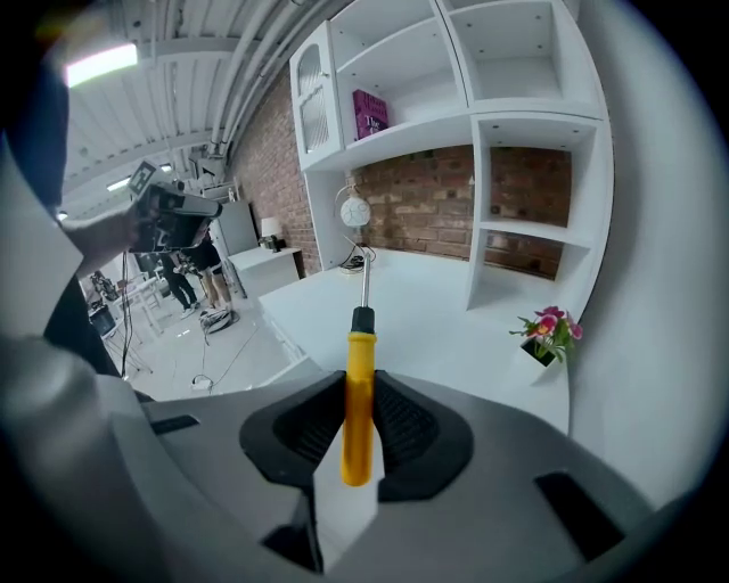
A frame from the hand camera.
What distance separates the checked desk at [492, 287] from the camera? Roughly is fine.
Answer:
no checked desk in view
Tell me how far into the scene the point at [232, 223] sits, measured from the camera. Roughly is fine.
Answer:
around 2074 mm
Locate the screwdriver and estimate the distance from the camera (millimeters).
Answer:
[358, 402], 103 mm
Does the camera see the point at [213, 338] at a greater distance than the white desk at [422, 323]?
Answer:
yes
